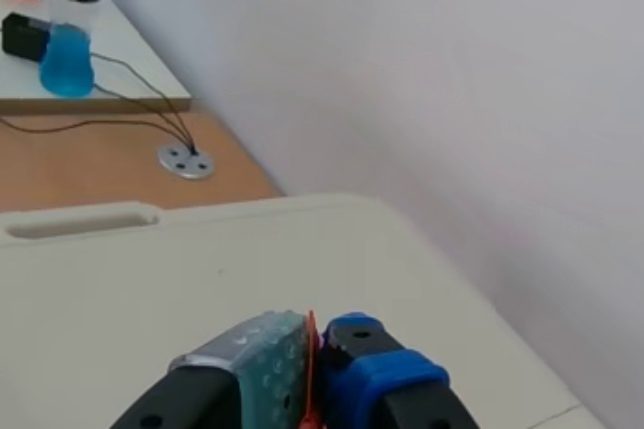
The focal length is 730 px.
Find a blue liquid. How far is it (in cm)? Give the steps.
Location: (65, 69)
Endpoints: (66, 25), (66, 95)
Size in pixels = 95 - 25 = 70 px
True size ~ 8.8 cm
Depth = focal length * true size / size in pixels = 730 * 8.8 / 70 = 91.8 cm
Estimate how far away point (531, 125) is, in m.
0.685
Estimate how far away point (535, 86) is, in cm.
67.2
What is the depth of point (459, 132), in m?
0.752
